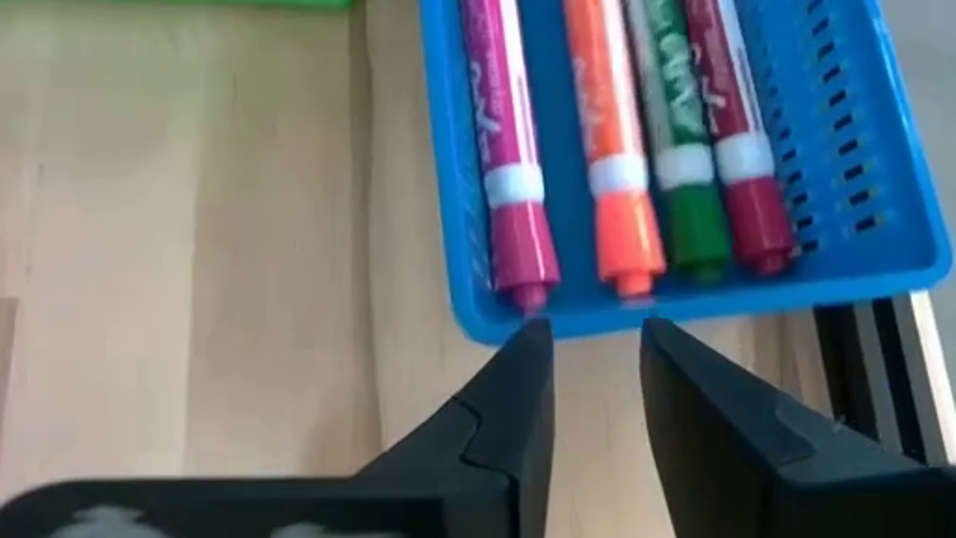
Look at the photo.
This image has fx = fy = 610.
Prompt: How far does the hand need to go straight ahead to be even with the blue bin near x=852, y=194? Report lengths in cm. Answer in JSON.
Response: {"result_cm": 6.0}

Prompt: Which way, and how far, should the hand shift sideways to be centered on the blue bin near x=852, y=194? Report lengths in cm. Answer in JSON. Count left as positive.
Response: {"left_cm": -7.0}

